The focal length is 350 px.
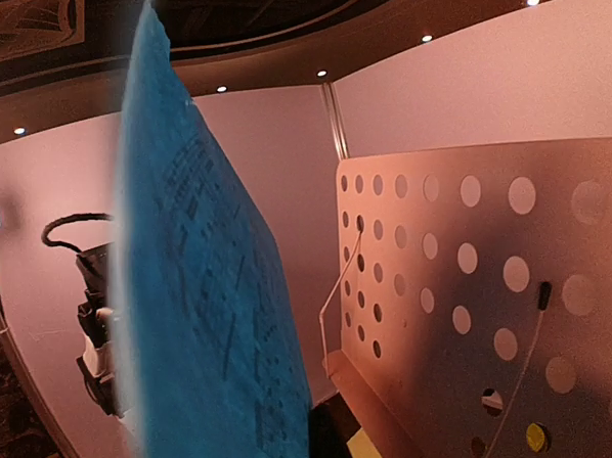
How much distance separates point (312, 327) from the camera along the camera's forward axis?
1.02m

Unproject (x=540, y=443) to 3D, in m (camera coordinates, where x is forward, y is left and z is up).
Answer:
(0.135, -0.130, -0.118)

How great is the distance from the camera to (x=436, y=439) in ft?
0.78

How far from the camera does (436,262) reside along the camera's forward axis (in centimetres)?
23.9

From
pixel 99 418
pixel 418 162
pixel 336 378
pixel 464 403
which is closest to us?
pixel 464 403

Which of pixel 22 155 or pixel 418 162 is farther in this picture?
pixel 22 155

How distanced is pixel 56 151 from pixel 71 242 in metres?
0.20

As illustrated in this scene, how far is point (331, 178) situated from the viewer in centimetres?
103.2

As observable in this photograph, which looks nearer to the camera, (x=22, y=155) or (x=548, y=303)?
(x=548, y=303)

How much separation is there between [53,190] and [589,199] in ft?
2.77

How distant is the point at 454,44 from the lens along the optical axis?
2.011ft

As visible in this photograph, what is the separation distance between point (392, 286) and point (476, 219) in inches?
5.05

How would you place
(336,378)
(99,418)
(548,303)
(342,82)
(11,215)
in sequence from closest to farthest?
(548,303)
(336,378)
(11,215)
(99,418)
(342,82)

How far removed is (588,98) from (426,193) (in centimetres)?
47.1

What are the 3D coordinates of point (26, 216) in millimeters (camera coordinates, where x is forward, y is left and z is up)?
(584, 608, 29)

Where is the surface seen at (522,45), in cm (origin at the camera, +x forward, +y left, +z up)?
(49.2, -39.9, 33.9)

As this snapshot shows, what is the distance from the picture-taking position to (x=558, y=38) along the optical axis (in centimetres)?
43.4

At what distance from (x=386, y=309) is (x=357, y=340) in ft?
0.32

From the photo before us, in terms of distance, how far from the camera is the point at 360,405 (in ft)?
1.11

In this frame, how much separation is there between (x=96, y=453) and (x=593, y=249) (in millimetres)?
1053

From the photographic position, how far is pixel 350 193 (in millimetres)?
382

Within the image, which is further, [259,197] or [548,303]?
[259,197]

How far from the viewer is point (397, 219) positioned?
0.29m
